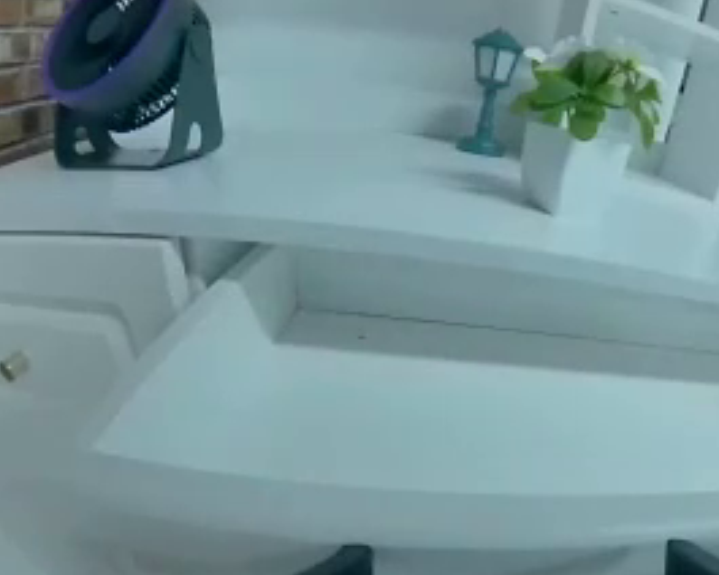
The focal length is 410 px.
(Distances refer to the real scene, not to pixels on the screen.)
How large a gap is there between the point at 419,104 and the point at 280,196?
0.545 m

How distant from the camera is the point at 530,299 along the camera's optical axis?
364mm

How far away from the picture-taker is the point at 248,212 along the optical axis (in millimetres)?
260

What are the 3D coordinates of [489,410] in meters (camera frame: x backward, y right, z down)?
(-0.283, 0.092, 0.091)

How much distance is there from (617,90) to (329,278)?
0.286m

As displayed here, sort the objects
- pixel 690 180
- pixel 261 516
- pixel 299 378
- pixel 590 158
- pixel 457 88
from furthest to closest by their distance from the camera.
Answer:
pixel 457 88 > pixel 690 180 > pixel 299 378 > pixel 590 158 > pixel 261 516

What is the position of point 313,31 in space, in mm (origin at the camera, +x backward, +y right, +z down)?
(-788, -115, -494)

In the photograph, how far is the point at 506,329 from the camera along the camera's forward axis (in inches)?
15.03

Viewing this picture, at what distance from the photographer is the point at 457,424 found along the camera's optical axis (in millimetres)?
273

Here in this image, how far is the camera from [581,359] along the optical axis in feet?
1.103

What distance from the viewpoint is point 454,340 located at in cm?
36.7

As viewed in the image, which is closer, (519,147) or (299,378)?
(299,378)

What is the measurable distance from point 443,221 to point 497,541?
0.676 ft

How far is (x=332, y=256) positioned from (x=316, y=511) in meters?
0.302

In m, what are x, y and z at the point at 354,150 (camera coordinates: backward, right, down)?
(-0.500, -0.011, -0.162)

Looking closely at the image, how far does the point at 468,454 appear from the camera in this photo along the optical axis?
247mm

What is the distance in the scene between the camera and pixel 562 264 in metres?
0.220

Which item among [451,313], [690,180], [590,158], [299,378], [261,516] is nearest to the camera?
[261,516]

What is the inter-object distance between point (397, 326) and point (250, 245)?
0.147 metres

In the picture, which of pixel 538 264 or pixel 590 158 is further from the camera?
pixel 590 158

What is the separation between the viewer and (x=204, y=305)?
27.1cm

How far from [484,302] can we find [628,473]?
204 millimetres

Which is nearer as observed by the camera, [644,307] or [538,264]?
[538,264]
